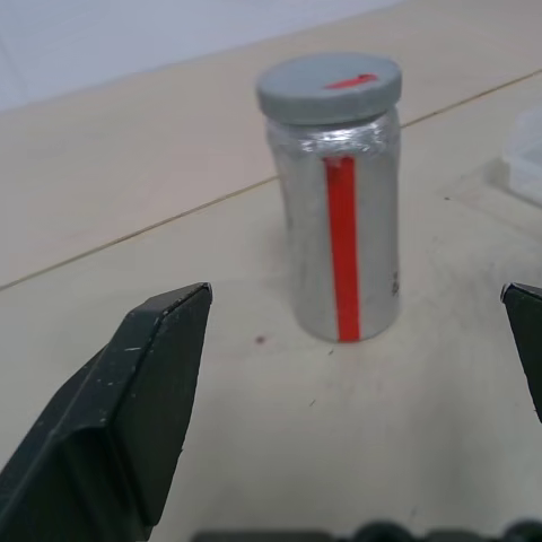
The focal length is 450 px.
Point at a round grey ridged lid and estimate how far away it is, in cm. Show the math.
Pixel: (328, 87)
Endpoints: (258, 93), (401, 83)
Apparent span = √((401 - 258)² + (93 - 83)²) = 143 px
Real span ≈ 4.7 cm
Depth = focal length · real span / apparent span = 450 · 4.7 / 143 = 14.8 cm
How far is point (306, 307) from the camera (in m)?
0.192
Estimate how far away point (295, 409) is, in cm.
17.4
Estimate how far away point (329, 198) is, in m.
0.155
